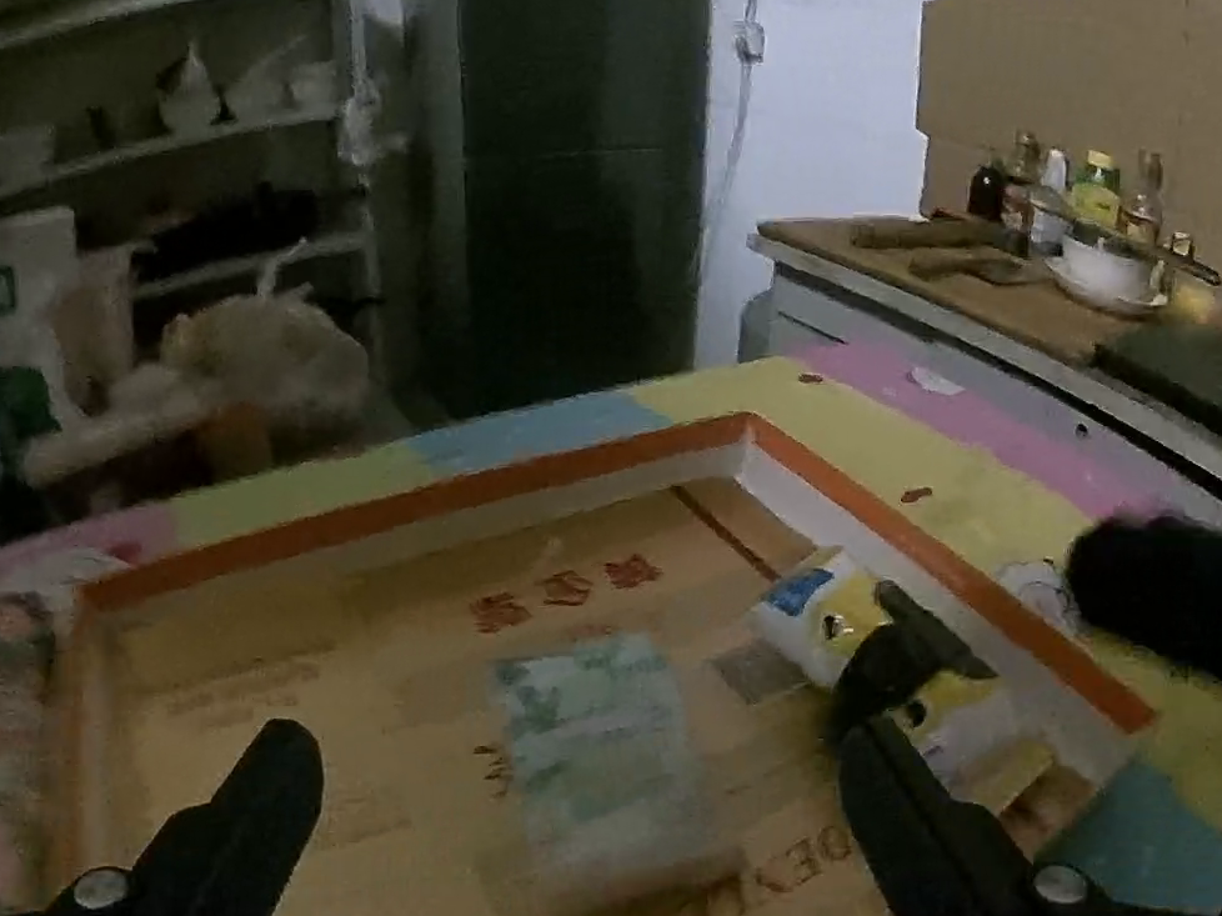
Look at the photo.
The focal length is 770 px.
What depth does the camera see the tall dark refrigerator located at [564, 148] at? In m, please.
1.724 m

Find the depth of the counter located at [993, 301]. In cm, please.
85.7 cm

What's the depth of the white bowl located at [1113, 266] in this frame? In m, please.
0.825 m

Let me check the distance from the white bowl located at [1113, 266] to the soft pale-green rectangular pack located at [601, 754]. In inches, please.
40.8 in

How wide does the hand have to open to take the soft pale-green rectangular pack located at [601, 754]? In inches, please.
1.9 in

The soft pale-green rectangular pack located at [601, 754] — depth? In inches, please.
7.5 in

